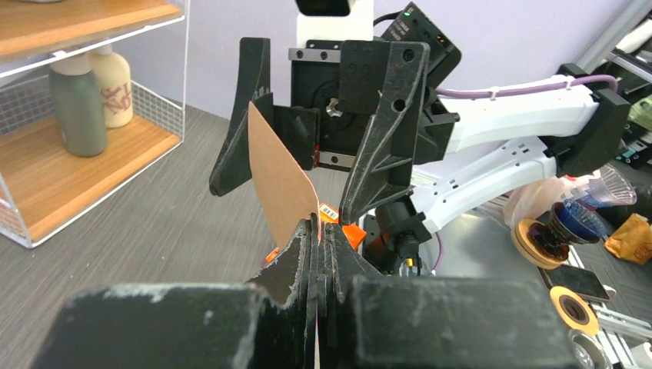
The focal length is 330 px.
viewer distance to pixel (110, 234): 18.9 inches
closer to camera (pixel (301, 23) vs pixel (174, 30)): pixel (301, 23)
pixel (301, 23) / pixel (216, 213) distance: 15.5 inches
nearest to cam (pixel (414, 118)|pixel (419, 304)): pixel (419, 304)
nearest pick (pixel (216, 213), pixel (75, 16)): pixel (75, 16)
